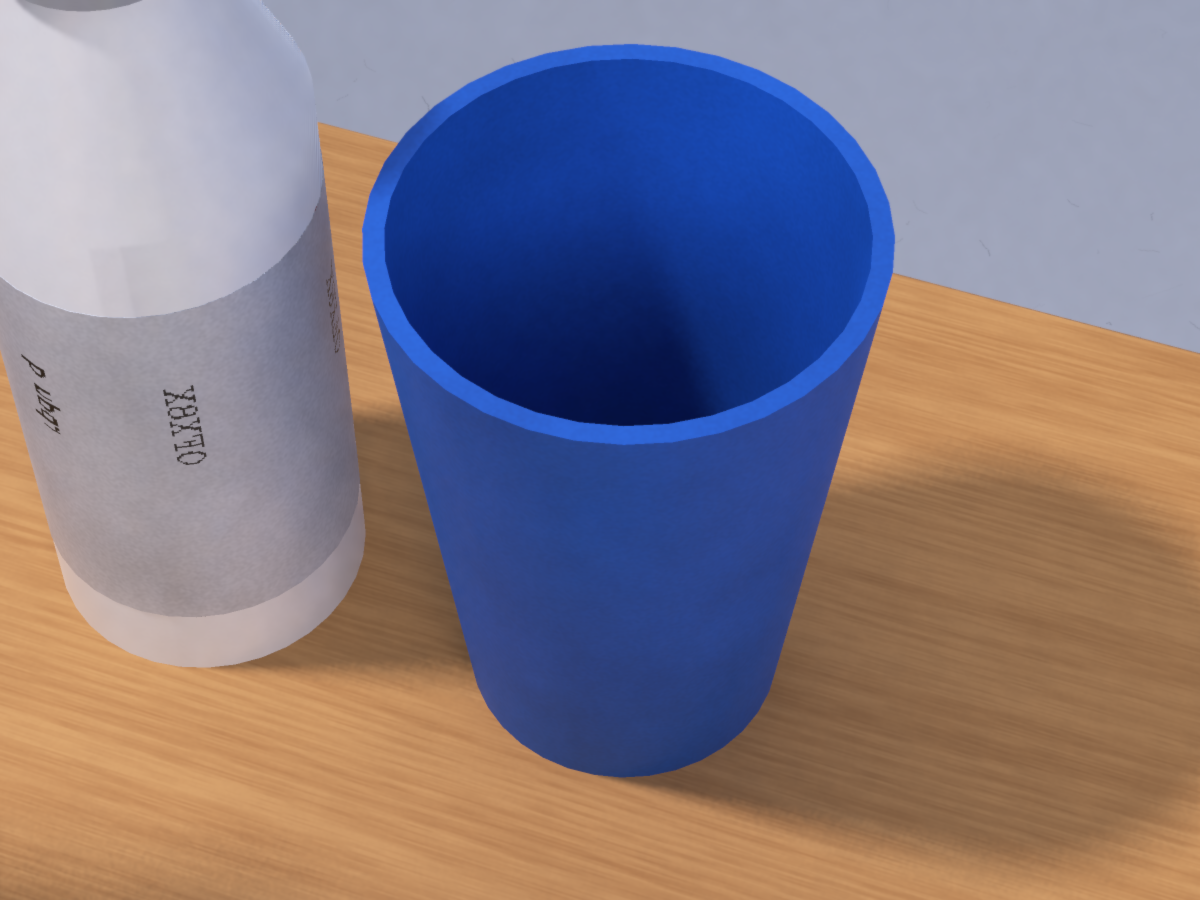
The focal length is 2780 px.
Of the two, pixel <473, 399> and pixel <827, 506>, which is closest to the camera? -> pixel <473, 399>
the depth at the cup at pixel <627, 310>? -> approx. 43.3cm
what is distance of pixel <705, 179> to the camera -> approx. 41.0cm
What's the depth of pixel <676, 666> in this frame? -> approx. 41.1cm
